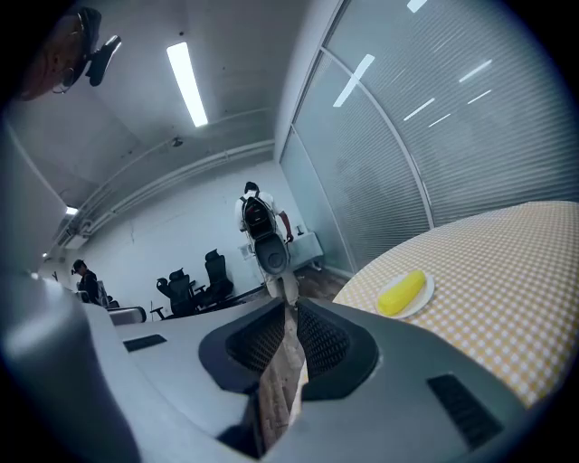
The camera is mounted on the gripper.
Verify: the corn cob @ 400,294 has smaller depth from the camera than the surface at 185,262.
Answer: Yes.
Verify: the surface at 363,291 has smaller depth from the camera than the surface at 194,174.
Answer: Yes.
Verify: the surface at 247,246 has smaller depth from the camera than the surface at 254,160.
Answer: Yes.
How far from the camera would you say the surface at 219,240 is (m)? Number only.
Answer: 2.53
Estimate the camera's range to the surface at 172,207. (in m) Number only.
Answer: 2.38
Work out how far the surface at 194,174 is from the corn cob @ 400,294. (in m) Number only.
Answer: 3.24
Checking: how far is the surface at 172,207 from the surface at 219,240 (m)? Number only.
Answer: 1.32
